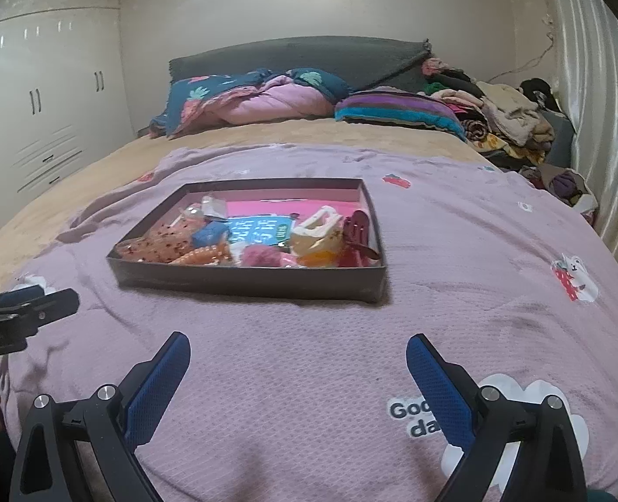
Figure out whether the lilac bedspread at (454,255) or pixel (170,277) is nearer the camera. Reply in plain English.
Pixel (170,277) is closer to the camera.
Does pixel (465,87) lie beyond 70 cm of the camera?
Yes.
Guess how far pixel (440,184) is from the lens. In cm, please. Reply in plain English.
46.6 cm.
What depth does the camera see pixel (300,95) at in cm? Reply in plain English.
Somewhere near 119.6 cm.
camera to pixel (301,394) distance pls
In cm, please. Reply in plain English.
It's about 17.0 cm away.
